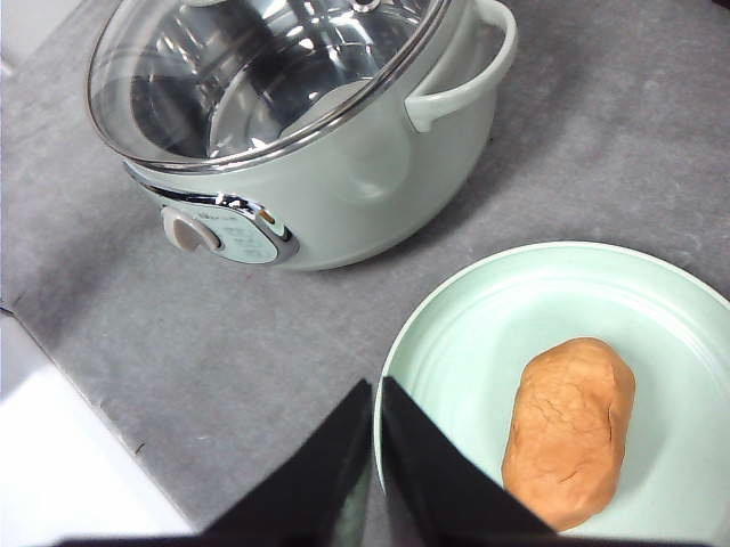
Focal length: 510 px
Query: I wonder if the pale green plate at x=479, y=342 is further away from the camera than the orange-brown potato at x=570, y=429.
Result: yep
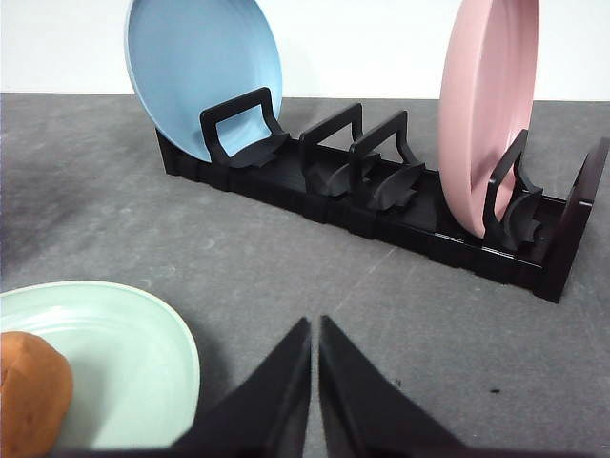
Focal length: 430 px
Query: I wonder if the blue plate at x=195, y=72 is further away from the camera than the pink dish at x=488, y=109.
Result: yep
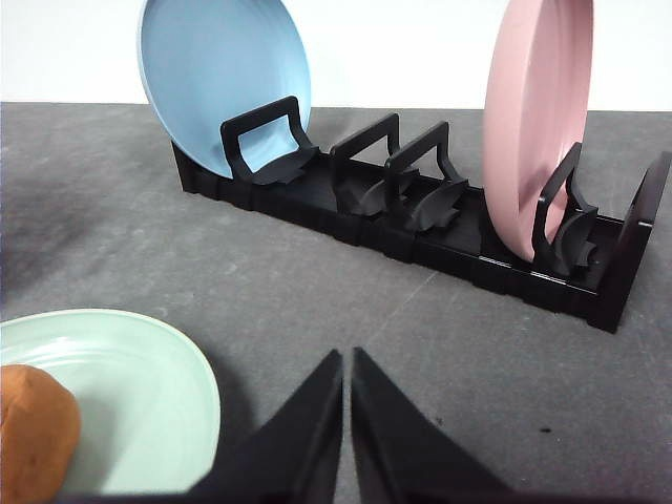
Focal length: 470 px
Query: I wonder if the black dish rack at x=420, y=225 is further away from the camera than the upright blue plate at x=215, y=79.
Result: nope
